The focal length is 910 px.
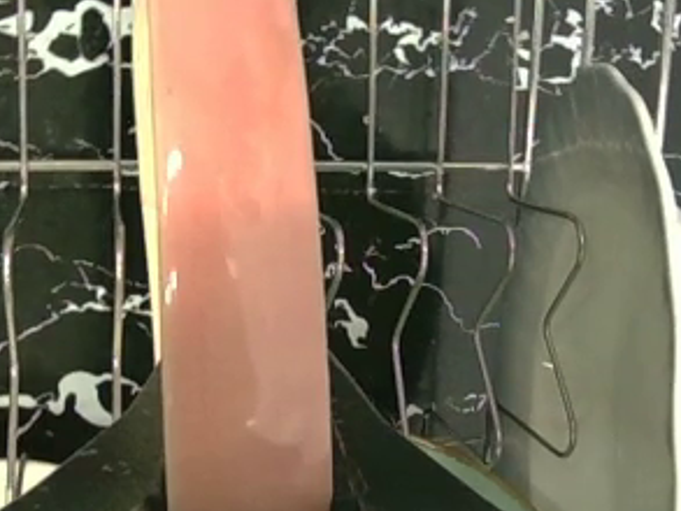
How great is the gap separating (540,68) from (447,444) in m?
0.162

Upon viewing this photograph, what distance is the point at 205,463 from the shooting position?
0.079 meters

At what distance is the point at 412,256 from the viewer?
37.4 centimetres

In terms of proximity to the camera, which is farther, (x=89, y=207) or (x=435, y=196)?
(x=435, y=196)

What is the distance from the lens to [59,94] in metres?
0.303

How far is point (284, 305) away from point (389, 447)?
2.5cm

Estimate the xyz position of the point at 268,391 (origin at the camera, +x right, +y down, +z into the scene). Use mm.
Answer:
(-7, 12, 81)

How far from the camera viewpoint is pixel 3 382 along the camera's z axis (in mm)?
311

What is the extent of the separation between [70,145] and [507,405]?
0.626 feet

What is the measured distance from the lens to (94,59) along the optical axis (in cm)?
30.6

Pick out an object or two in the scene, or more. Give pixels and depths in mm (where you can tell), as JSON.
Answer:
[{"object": "white plate", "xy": [679, 351]}, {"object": "pink-and-peach plate", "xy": [214, 142], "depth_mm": 83}]

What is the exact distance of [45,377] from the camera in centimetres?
31.7

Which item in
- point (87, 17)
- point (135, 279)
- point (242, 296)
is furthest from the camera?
point (135, 279)

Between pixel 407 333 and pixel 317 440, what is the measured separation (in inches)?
11.73

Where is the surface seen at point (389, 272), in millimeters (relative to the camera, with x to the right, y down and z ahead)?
(19, 7, 371)

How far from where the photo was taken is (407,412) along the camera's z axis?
385mm

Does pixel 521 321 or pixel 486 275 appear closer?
pixel 521 321

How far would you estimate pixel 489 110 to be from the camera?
378 millimetres
